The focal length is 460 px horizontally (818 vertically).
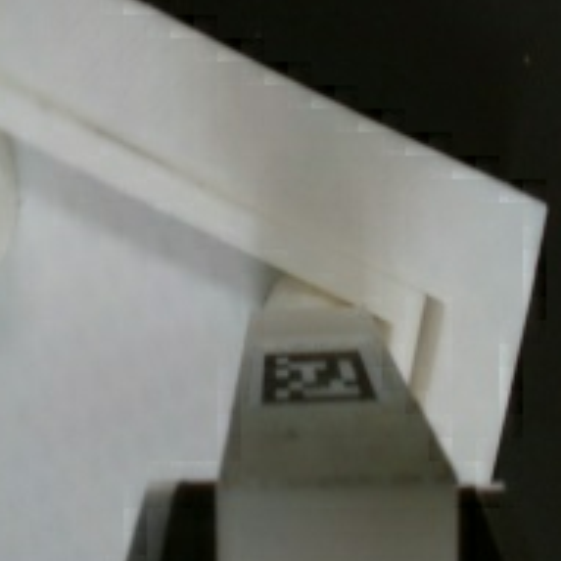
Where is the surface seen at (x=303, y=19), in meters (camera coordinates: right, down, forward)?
(0.007, -0.045, 0.140)

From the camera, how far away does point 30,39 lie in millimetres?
122

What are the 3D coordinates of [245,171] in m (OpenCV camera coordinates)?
(-0.009, -0.016, 0.122)

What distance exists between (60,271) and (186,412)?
0.049 meters

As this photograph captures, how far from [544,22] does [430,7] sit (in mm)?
34

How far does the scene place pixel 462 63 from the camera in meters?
0.138

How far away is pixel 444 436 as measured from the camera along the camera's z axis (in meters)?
0.126

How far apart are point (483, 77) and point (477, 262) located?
0.038 m

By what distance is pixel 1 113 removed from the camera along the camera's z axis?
0.413 feet

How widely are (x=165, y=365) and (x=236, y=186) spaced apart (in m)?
0.053

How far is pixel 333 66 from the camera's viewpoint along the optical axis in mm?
141

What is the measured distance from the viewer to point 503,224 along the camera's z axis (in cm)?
11.8

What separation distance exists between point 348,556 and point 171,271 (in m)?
0.105

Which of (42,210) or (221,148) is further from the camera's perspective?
(42,210)

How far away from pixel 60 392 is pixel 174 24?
0.285ft

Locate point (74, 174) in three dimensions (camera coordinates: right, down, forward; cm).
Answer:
(-6.6, -1.9, 15.1)

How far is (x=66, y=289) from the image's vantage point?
0.156m

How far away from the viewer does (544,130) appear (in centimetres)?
13.9

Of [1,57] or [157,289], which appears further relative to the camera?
[157,289]

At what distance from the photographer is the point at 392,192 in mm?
119
